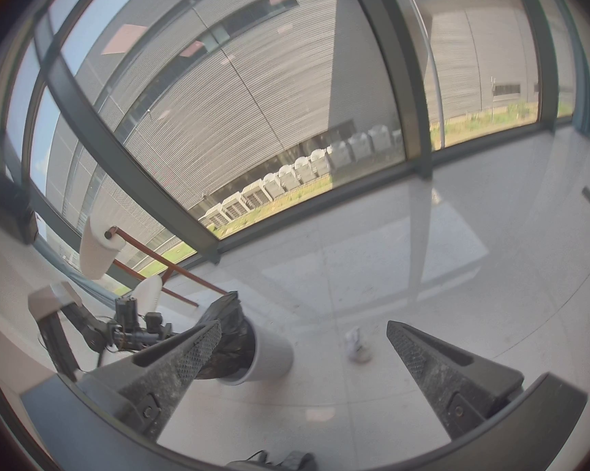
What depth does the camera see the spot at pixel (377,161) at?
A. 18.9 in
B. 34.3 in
B
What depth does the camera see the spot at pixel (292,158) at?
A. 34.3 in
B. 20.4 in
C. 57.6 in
A
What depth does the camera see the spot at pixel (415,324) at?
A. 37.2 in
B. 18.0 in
B
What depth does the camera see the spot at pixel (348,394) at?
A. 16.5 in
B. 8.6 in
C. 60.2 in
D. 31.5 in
A
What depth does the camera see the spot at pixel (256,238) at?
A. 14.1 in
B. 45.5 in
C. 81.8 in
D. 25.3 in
B
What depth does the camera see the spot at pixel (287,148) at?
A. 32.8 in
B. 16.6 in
A
